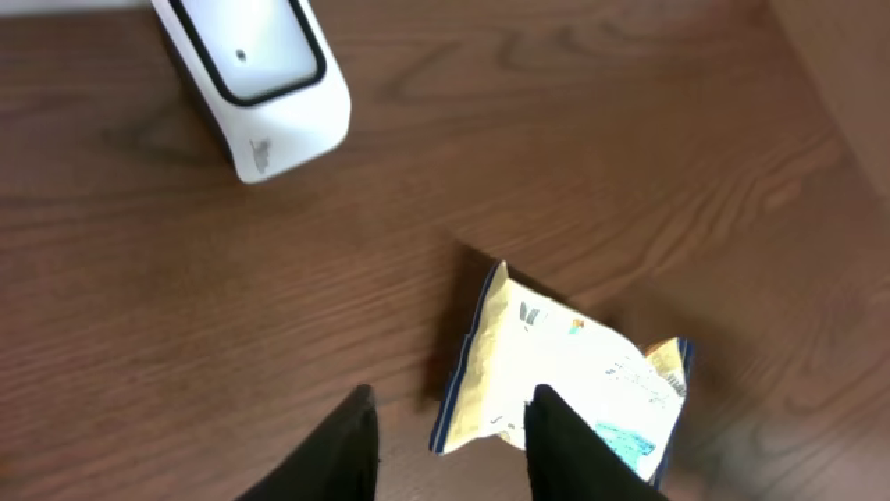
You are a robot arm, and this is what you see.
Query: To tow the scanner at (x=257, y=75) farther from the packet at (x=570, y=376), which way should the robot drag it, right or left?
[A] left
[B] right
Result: [A]
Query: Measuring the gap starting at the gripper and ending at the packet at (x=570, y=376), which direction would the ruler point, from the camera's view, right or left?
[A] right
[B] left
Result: [A]
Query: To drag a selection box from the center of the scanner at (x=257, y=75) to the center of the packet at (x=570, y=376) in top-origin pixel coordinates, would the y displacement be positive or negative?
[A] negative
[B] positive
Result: [B]
